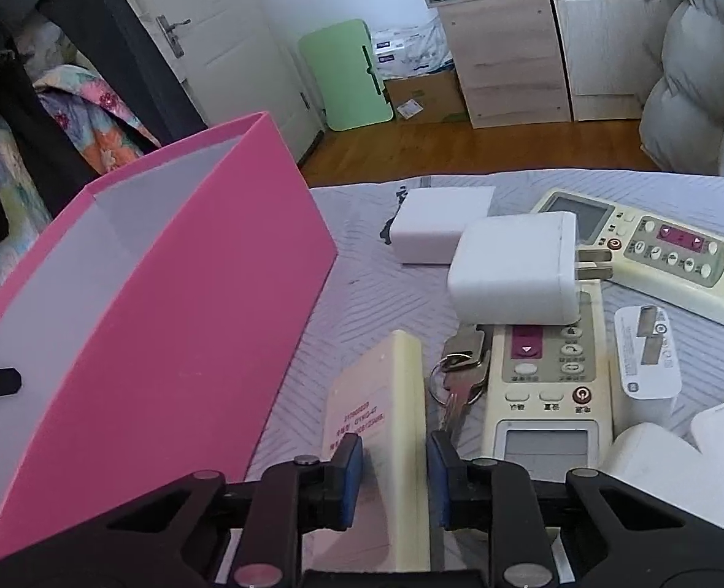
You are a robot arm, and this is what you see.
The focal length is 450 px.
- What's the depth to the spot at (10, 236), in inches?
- 28in
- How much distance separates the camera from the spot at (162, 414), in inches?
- 7in
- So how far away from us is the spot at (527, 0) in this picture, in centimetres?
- 145cm
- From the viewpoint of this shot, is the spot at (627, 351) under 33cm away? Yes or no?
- Yes
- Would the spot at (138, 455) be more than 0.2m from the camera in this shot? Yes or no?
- No
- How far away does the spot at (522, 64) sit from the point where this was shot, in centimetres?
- 166cm
